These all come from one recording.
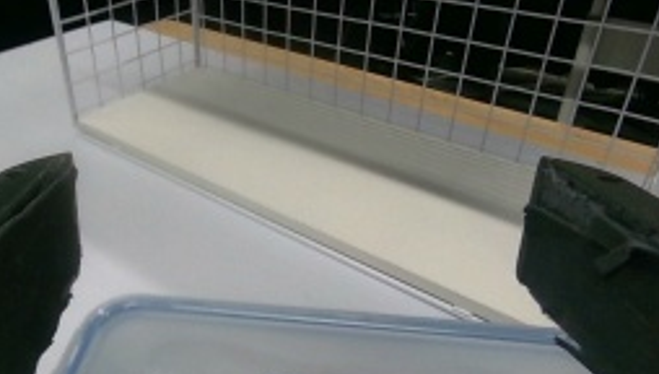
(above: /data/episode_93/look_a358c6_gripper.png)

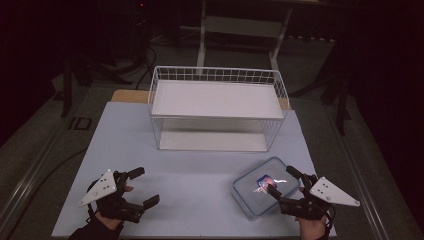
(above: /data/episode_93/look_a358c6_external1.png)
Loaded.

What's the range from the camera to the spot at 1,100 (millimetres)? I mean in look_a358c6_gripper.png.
500 mm
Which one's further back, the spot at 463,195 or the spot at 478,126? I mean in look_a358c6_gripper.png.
The spot at 478,126
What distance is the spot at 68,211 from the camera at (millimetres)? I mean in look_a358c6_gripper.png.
83 mm
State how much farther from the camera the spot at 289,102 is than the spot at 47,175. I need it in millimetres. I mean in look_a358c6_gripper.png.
437 mm
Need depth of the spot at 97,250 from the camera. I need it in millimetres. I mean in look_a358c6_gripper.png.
339 mm
